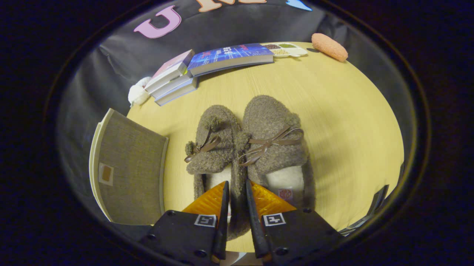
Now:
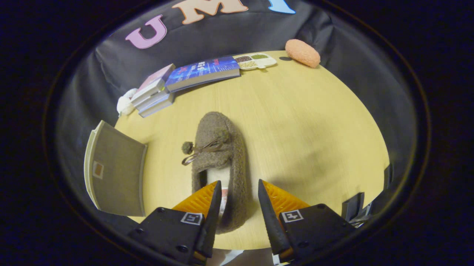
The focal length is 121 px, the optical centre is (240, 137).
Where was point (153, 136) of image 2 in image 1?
[176, 126]
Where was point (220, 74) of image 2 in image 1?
[252, 58]
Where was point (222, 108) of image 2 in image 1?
[261, 93]
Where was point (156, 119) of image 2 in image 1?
[177, 107]
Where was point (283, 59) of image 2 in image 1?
[311, 50]
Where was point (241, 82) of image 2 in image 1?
[276, 69]
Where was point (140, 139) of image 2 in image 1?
[158, 130]
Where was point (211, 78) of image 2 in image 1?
[243, 63]
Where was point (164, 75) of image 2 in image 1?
[185, 59]
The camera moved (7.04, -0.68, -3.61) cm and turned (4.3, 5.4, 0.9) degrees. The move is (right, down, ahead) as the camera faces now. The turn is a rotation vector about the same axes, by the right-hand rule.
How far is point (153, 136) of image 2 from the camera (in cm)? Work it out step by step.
In image 1: (176, 126)
Lens distortion: too large to triangulate
Estimated depth ≈ 31.7 cm
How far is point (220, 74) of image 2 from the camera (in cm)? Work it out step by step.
In image 1: (252, 58)
Lens distortion: too large to triangulate
Estimated depth ≈ 34.0 cm
